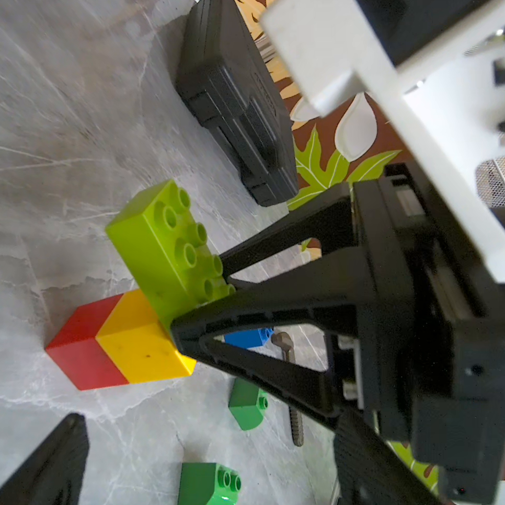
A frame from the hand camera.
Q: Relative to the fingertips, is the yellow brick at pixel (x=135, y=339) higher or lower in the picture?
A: Higher
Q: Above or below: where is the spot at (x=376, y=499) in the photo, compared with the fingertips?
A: Below
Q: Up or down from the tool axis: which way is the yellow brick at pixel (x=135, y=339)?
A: Down
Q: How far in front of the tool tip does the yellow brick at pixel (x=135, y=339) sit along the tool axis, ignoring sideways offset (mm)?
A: 59 mm
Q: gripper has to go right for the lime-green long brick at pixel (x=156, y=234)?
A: No
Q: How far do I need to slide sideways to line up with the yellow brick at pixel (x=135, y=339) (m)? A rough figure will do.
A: Left by 0.03 m
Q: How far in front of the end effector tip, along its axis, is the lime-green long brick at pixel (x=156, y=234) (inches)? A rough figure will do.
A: 2 in
